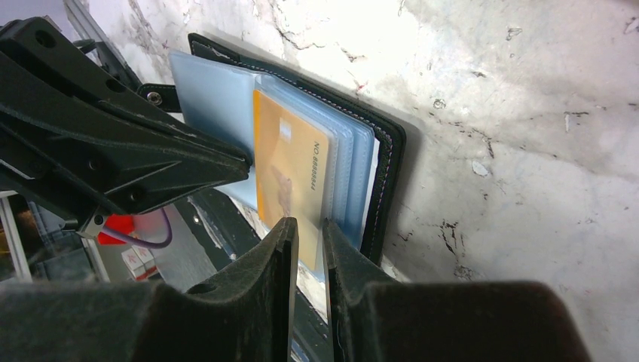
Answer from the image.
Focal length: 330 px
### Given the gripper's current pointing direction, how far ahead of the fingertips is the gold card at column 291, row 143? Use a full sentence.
Counting only the direction the gripper points, the gold card at column 291, row 143 is ahead of the jaw tips by 1.1in.

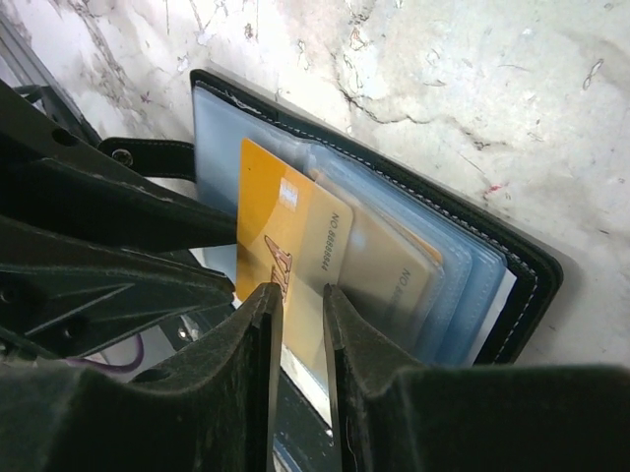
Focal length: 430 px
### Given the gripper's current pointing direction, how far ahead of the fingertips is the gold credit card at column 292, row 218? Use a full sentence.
Counting only the direction the gripper points, the gold credit card at column 292, row 218 is ahead of the jaw tips by 0.8in.

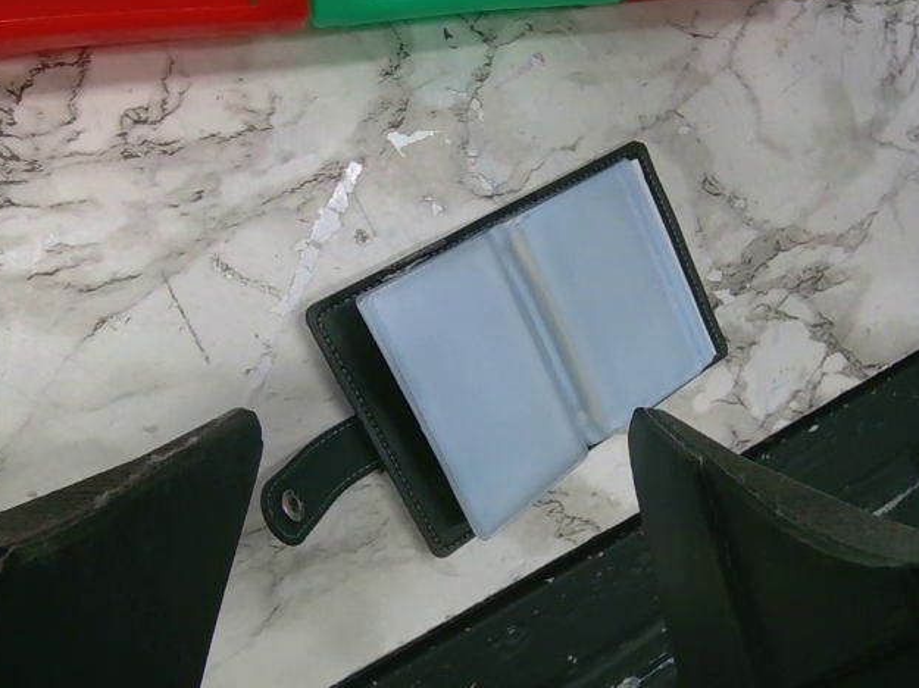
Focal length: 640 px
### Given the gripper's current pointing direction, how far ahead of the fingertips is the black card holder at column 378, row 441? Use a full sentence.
Counting only the direction the gripper points, the black card holder at column 378, row 441 is ahead of the jaw tips by 1.4in.

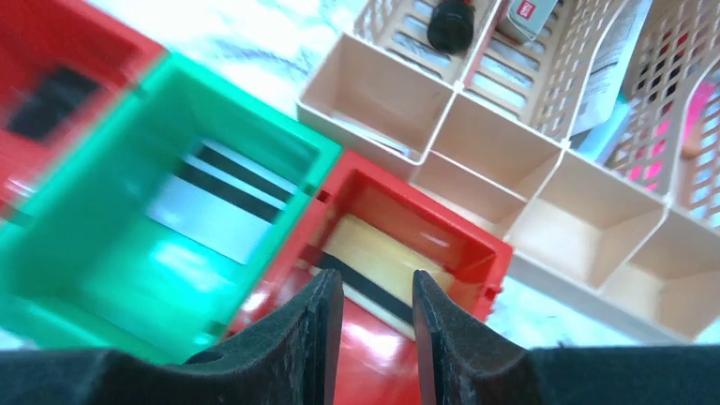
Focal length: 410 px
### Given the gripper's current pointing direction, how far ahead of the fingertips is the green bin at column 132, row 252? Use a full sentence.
Counting only the direction the gripper points, the green bin at column 132, row 252 is ahead of the jaw tips by 3.1in.

